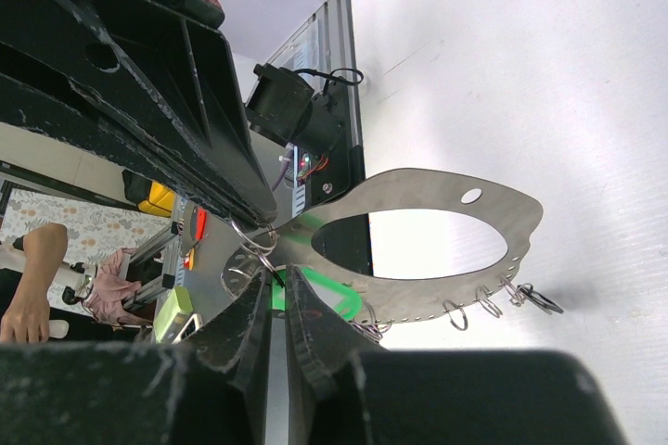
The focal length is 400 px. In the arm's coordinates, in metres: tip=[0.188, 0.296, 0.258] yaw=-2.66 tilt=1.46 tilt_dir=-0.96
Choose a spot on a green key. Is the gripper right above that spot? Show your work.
Green key: at (346, 303)
Going straight down, the gripper lands at: (542, 359)
Offset right in the image ≈ -0.017 m
Offset up in the image ≈ 0.006 m
Image right, in the arm's axes = (cos(yaw), sin(yaw)) = (cos(-2.66), sin(-2.66)) = (-0.886, -0.463)
Image up, in the arm's axes = (-sin(yaw), cos(yaw)) = (0.463, -0.886)
Move = offset right · image right + offset up · image up = -0.017 · (-0.886, -0.463) + 0.006 · (0.463, -0.886) = (0.018, 0.003) m
Goal = tip + move = (0.188, 0.296) + (0.018, 0.003) = (0.206, 0.299) m
Length of the move = √(0.018² + 0.003²) = 0.018 m
Lined up (within 0.02 m)? 0.018 < 0.02, so yes
